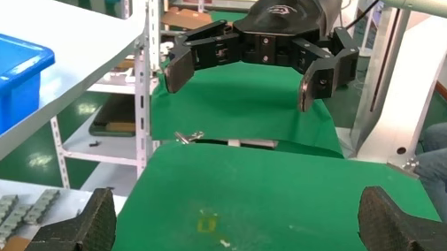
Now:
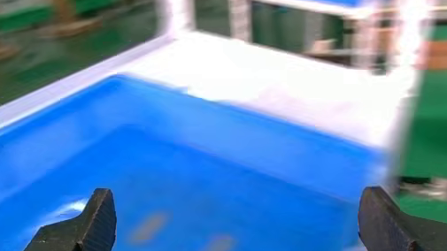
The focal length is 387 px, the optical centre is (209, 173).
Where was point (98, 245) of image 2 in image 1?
on the gripper
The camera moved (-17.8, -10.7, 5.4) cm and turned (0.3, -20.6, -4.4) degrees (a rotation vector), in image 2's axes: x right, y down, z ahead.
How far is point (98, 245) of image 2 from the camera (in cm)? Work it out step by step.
Same point in image 1: it moves with the camera, so can't triangulate
Depth ≈ 13.0 cm
